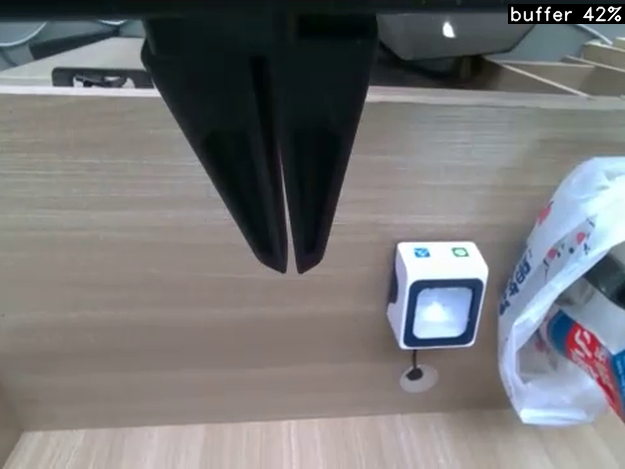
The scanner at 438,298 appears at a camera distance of 46.6 cm.
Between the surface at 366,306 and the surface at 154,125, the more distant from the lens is the surface at 366,306.
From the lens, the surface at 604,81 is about 94.5 cm away.
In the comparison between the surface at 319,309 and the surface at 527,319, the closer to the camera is the surface at 527,319.
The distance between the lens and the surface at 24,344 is 55.0 cm.
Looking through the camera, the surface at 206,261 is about 49.5 cm away.
